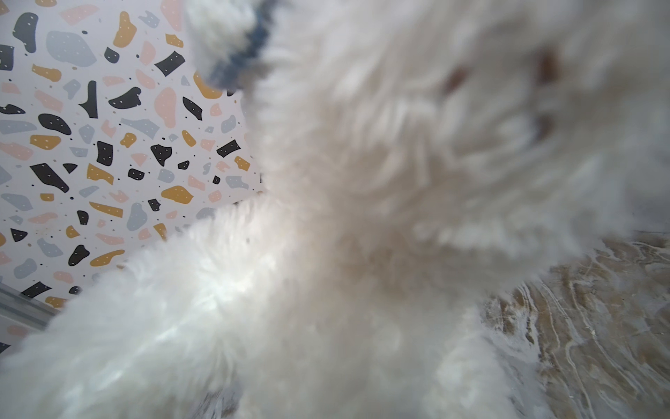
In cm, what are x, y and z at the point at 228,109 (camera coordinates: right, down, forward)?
(-24.4, -24.8, 56.2)

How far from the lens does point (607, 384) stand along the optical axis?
0.194 metres

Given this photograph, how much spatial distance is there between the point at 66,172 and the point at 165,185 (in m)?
0.162

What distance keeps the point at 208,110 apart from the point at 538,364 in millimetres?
683

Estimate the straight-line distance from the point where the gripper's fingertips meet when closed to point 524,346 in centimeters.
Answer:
24.7

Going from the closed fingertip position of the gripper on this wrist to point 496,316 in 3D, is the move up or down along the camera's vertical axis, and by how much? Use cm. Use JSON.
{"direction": "down", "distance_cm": 4.9}

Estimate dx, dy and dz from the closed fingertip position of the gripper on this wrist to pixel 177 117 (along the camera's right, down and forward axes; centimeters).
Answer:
(-33.9, -26.4, 42.9)

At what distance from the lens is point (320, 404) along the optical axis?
64 millimetres

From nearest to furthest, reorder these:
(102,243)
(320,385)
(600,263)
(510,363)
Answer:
(320,385)
(510,363)
(600,263)
(102,243)

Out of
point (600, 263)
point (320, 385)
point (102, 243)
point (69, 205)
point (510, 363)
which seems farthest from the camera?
point (102, 243)

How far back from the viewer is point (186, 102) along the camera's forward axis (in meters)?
0.521

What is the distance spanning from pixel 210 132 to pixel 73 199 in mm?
298

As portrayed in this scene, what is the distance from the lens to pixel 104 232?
52.6cm

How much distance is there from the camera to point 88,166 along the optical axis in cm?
48.1

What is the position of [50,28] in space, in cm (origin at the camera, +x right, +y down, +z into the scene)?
(-47.6, -30.8, 40.3)

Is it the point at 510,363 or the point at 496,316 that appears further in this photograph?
the point at 496,316

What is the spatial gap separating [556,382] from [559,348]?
1.18 inches

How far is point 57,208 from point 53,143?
123 mm

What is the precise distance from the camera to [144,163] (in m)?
0.521

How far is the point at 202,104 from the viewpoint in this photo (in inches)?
21.10

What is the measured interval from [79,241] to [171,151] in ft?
0.863

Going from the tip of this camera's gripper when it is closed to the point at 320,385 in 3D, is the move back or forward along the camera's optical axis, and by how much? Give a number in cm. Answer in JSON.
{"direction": "back", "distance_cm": 2.3}

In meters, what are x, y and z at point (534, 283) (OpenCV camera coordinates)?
(0.231, 0.067, 0.266)

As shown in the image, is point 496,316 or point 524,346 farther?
point 496,316

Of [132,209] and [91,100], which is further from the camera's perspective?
[132,209]

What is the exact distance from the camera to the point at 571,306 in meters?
0.238

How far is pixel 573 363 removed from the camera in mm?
210
